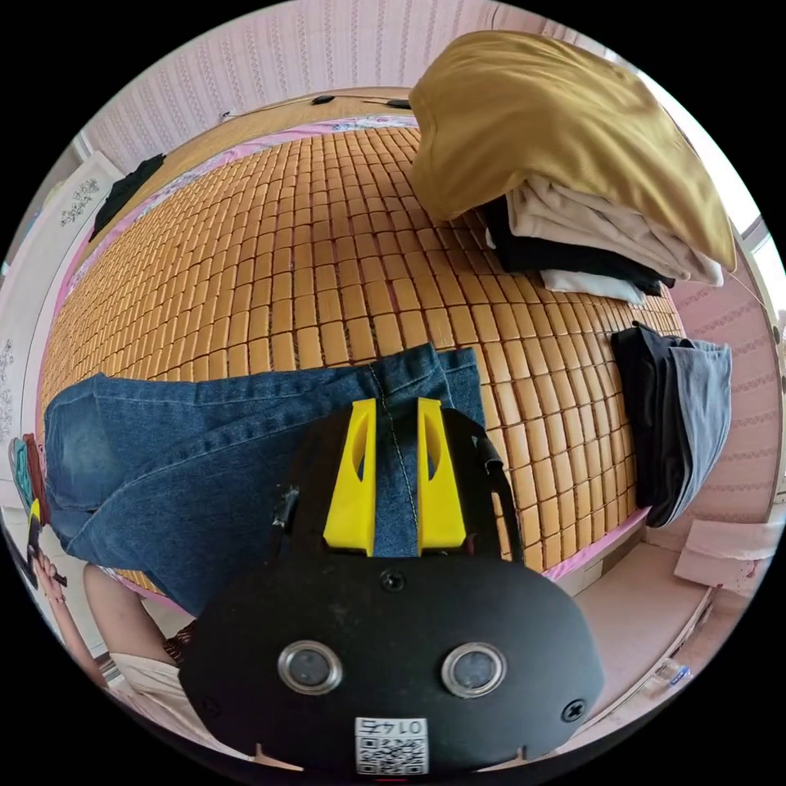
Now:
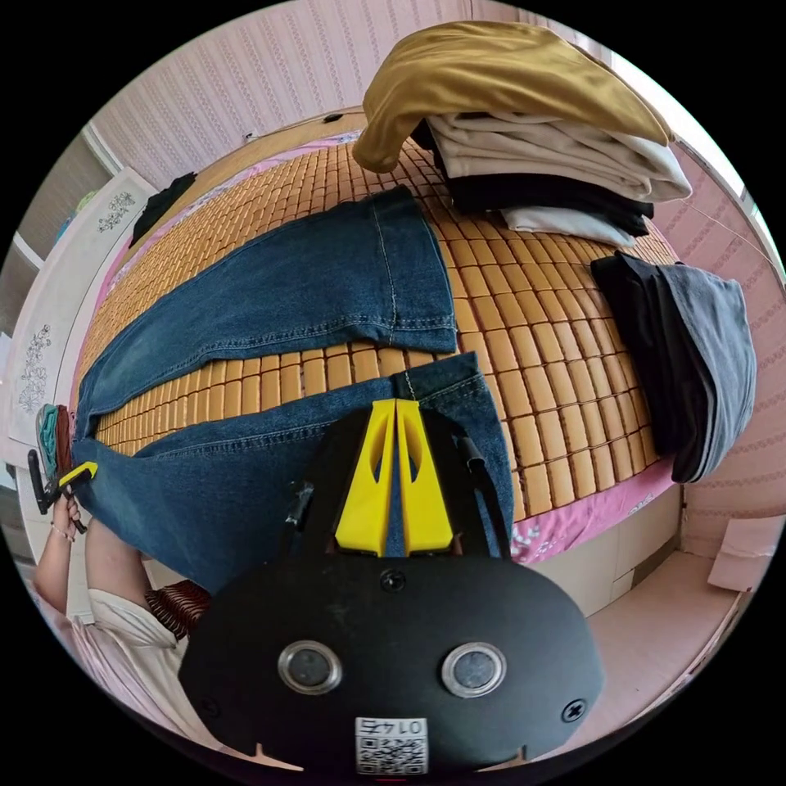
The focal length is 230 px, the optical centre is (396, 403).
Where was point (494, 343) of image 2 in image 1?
[533, 433]
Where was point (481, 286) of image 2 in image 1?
[523, 367]
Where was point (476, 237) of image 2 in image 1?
[517, 299]
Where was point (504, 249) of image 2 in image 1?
[542, 316]
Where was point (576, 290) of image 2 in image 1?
[598, 364]
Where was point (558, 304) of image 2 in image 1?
[584, 383]
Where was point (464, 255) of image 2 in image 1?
[507, 325]
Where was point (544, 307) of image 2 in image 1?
[574, 388]
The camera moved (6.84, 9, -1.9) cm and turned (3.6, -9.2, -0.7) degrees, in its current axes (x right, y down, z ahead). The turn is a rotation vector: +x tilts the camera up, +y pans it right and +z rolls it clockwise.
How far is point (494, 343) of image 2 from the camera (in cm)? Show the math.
Match in image 1: (533, 433)
Lens distortion: too large to triangulate
Depth ≈ 18.0 cm
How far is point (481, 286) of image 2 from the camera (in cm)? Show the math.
Match in image 1: (523, 367)
Lens distortion: too large to triangulate
Depth ≈ 19.4 cm
